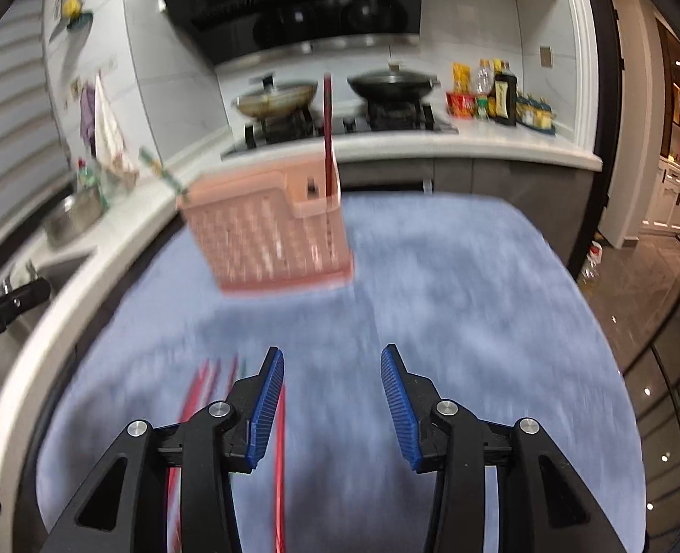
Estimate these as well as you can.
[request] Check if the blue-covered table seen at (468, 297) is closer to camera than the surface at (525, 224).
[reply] Yes
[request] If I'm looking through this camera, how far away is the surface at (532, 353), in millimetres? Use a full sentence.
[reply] In camera coordinates, the surface at (532, 353) has a depth of 222 mm.
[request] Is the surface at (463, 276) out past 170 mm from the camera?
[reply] Yes
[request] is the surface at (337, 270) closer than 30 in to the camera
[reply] Yes
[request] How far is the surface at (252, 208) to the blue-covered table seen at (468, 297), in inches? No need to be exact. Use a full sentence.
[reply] The straight-line distance between the surface at (252, 208) and the blue-covered table seen at (468, 297) is 10 in.
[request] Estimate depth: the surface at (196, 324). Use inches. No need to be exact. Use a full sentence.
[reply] The distance between the lens and the surface at (196, 324) is 13 in.
